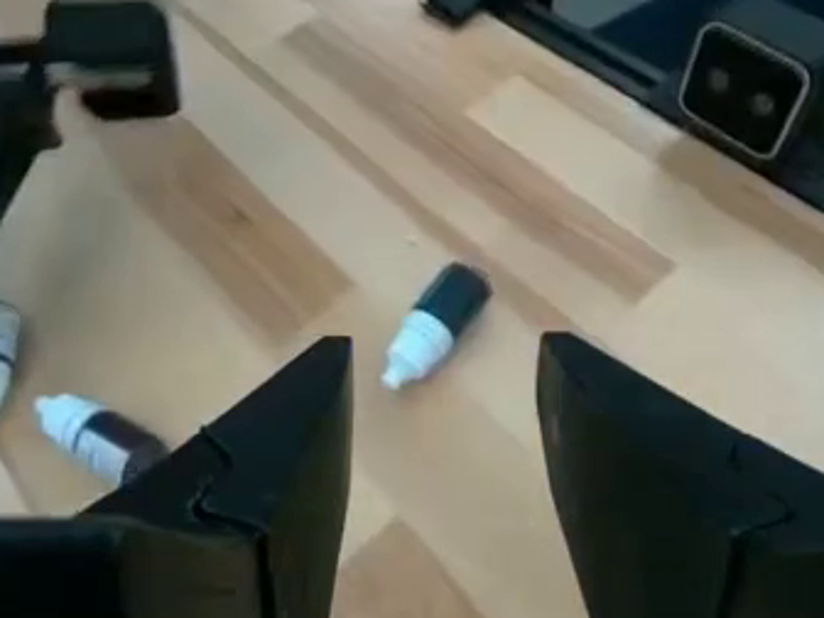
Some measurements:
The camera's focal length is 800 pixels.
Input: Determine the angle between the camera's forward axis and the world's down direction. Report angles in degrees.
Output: 32
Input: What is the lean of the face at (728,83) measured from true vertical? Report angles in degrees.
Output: 7
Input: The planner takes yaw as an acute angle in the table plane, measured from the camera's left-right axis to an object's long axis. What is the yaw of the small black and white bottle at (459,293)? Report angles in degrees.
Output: 56
